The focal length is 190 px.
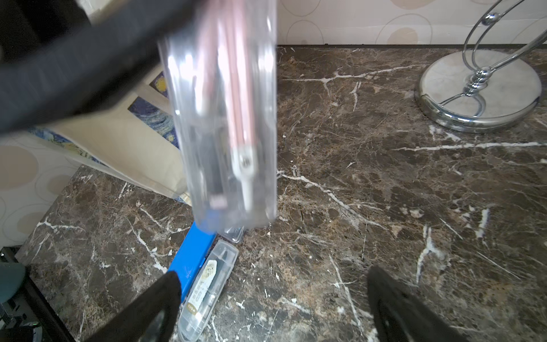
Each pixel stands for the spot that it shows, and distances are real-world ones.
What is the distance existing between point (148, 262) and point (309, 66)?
50.6 centimetres

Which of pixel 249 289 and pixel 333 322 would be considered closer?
pixel 333 322

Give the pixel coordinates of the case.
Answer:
(227, 124)

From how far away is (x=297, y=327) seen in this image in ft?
0.831

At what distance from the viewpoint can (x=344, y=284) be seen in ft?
0.846

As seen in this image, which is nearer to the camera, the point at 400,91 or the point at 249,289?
the point at 249,289

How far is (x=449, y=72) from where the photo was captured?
31.6 cm

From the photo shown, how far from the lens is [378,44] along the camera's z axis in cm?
43.2

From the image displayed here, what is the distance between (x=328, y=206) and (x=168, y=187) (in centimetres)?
25.2

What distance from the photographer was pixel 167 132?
0.892 feet

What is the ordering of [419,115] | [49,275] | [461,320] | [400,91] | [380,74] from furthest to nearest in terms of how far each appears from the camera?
[49,275], [380,74], [400,91], [419,115], [461,320]

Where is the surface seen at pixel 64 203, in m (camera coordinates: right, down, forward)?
(-0.545, 0.083, 0.500)

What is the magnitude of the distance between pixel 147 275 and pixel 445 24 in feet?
2.329

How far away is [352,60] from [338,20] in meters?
0.101

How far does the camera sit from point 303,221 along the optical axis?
1.001 ft

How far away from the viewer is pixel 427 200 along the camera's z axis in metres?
0.269

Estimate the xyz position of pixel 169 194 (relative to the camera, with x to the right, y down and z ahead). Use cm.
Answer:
(-16.3, 3.6, 30.3)

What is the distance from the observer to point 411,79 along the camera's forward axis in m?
0.352
